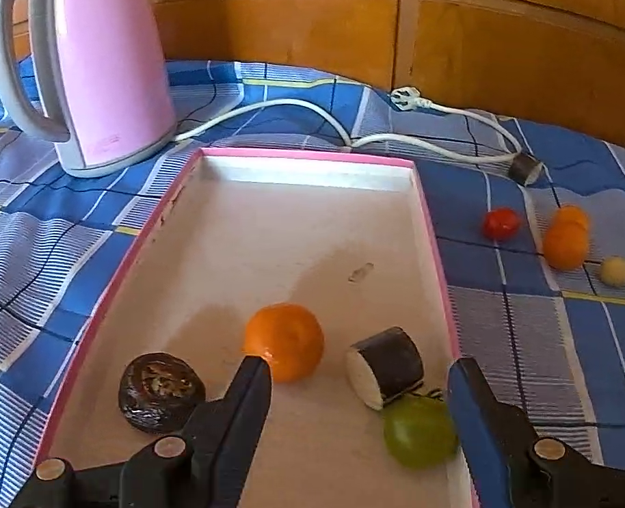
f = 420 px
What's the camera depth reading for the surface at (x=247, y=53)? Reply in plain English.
Depth: 20.1 inches.
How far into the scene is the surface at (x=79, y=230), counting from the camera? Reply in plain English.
Its depth is about 12.3 inches.
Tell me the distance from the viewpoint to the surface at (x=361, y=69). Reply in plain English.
19.7 inches.
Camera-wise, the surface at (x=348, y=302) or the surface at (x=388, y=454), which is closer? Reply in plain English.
The surface at (x=388, y=454).
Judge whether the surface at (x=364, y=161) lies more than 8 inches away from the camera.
Yes
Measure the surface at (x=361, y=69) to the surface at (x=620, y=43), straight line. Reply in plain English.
The distance is about 14.1 inches.
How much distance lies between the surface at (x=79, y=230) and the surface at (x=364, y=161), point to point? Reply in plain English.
~9.7 inches
